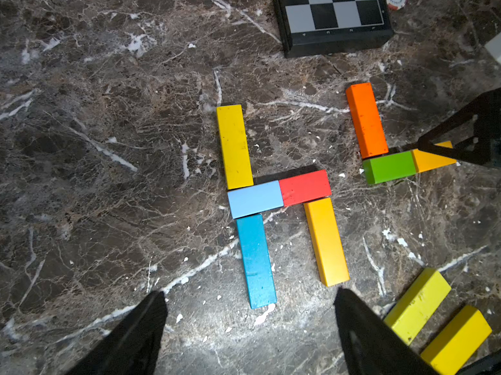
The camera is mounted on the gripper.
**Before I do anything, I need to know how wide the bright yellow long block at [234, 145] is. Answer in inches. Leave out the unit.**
1.2

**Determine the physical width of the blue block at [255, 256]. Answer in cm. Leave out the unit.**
2.8

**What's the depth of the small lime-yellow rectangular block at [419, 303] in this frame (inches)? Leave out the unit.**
10.1

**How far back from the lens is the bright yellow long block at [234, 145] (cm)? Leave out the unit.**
24.7

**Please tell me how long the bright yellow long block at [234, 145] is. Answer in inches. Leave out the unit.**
3.5

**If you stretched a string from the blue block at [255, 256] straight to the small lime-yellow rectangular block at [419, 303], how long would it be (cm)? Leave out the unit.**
20.4

